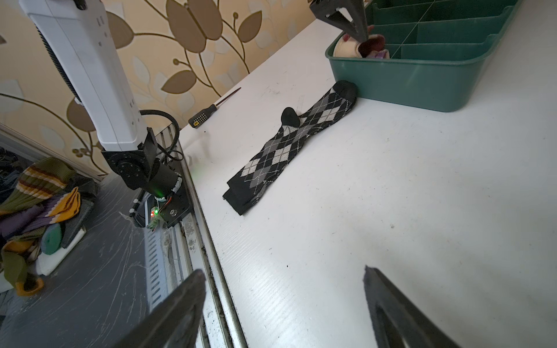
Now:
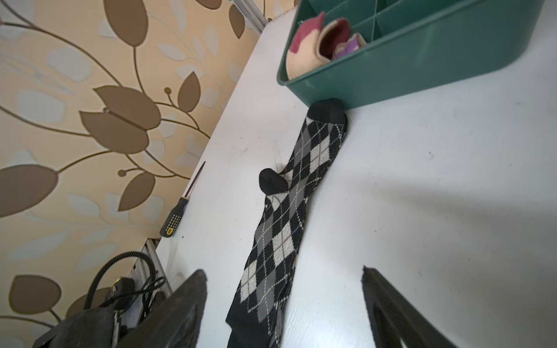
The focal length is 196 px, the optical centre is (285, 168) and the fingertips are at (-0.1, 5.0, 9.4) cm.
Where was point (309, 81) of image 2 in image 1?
[344, 64]
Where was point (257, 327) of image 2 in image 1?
[247, 189]
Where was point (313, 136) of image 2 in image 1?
[330, 103]
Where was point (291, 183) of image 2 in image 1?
[302, 124]
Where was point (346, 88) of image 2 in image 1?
[364, 80]
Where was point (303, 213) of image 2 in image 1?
[302, 143]
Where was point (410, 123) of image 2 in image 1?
[387, 120]
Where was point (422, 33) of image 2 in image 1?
[412, 67]
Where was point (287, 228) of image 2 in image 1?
[288, 147]
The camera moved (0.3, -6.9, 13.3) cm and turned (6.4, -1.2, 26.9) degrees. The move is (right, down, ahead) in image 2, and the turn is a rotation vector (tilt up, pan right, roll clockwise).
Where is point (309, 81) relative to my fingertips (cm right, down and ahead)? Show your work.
Same point in image 1: (344, 64)
Lens distortion: small, but non-square pixels can throw off triangulation
Estimated depth ≈ 23.2 cm
Right of the camera ≈ 2.9 cm
Down from the camera ≈ -9.6 cm
Offset = (right, down, depth) - fingertips = (2.9, -9.6, 23.2) - (-0.1, 5.0, 9.4) = (3.0, -14.6, 13.8) cm
Would the fingertips close on that exact spot? no
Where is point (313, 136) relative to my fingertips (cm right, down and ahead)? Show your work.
Same point in image 1: (330, 103)
Lens distortion: small, but non-square pixels can throw off triangulation
Estimated depth ≈ 27.8 cm
Right of the camera ≈ 4.0 cm
Down from the camera ≈ -4.3 cm
Offset = (right, down, depth) - fingertips = (4.0, -4.3, 27.8) - (-0.1, 5.0, 9.4) = (4.1, -9.3, 18.4) cm
Would the fingertips close on that exact spot? no
